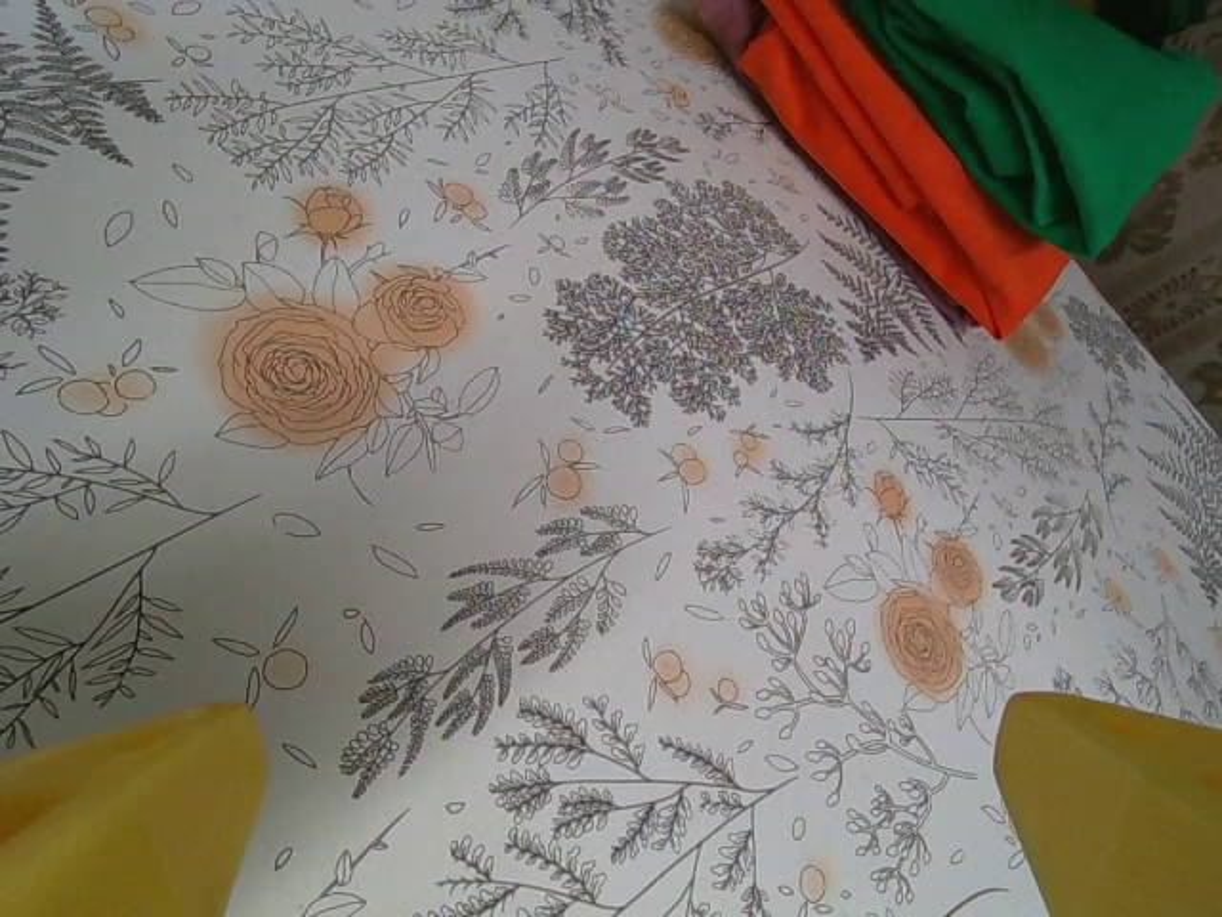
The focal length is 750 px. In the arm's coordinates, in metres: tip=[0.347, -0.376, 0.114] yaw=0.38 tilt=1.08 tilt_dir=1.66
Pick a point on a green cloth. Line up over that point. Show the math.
Green cloth: at (1062, 113)
Where the gripper would land: (432, 813)
Offset right in the picture ≈ 0.190 m
Offset up in the picture ≈ 0.247 m
Picture right, in the arm's axes = (cos(yaw), sin(yaw)) = (cos(0.38), sin(0.38)) = (0.929, 0.371)
Picture up, in the arm's axes = (-sin(yaw), cos(yaw)) = (-0.371, 0.929)
Move = offset right · picture right + offset up · picture up = 0.190 · (0.929, 0.371) + 0.247 · (-0.371, 0.929) = (0.085, 0.300) m
Target = tip + move = (0.347, -0.376) + (0.085, 0.300) = (0.432, -0.076) m
Distance to move = √(0.085² + 0.300²) = 0.312 m
Lined up before moving (within 0.02 m)? 0.312 ≥ 0.02, so no
